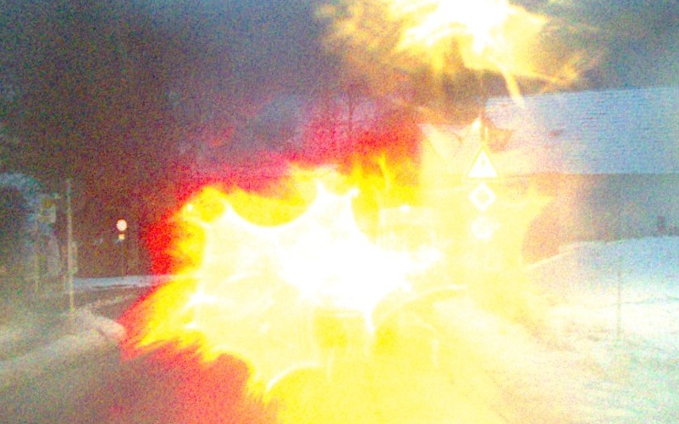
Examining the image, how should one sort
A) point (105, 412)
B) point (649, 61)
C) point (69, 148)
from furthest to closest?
point (69, 148)
point (105, 412)
point (649, 61)

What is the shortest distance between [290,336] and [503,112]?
753 cm

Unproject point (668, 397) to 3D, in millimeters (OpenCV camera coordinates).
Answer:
(3437, 1846, 14189)

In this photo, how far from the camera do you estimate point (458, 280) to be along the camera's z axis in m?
26.9

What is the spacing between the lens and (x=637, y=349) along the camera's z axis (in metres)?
18.7

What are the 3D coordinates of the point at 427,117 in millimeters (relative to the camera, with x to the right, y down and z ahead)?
(1734, -1767, 26858)

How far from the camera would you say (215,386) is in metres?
15.4

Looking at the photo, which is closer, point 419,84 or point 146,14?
point 419,84

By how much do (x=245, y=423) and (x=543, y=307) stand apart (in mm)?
15504

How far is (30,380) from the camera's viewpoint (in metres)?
17.3

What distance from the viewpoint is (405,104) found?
26844mm

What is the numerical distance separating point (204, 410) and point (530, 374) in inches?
170

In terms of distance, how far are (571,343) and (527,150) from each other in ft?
27.1

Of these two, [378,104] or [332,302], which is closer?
[332,302]

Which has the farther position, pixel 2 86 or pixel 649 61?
pixel 2 86

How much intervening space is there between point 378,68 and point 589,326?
710cm

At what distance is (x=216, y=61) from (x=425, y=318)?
3823 cm

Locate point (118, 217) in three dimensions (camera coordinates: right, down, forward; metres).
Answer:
(-9.57, 0.24, 59.31)

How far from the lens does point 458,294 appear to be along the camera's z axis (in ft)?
88.5

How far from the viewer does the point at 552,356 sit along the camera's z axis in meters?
18.2

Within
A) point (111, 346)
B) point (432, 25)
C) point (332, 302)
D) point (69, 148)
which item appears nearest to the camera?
point (332, 302)

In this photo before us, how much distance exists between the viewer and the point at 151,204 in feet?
235

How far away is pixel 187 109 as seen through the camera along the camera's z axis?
62.4 meters
